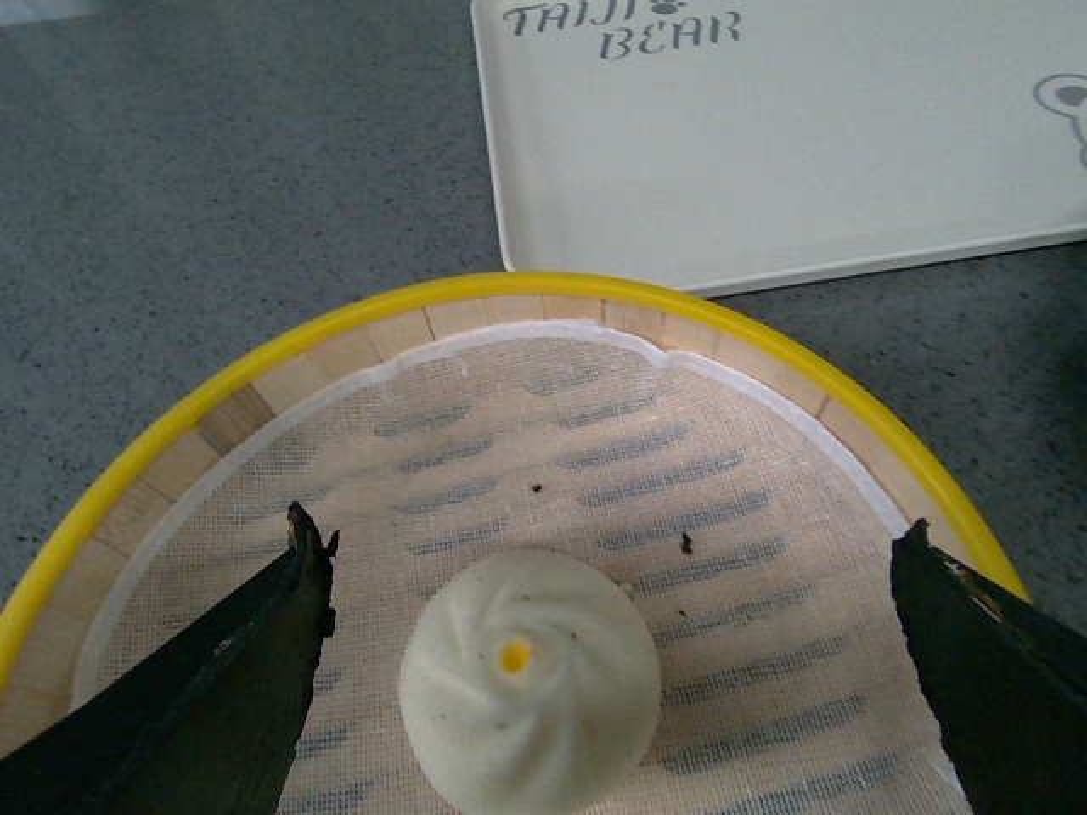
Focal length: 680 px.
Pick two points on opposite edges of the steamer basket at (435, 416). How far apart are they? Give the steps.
Actual span ~ 20.7 cm
Opposite edges: (48, 542), (996, 542)
Apparent span = 996 - 48 = 948 px
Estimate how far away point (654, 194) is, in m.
0.300
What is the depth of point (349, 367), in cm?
19.6
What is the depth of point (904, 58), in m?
0.343
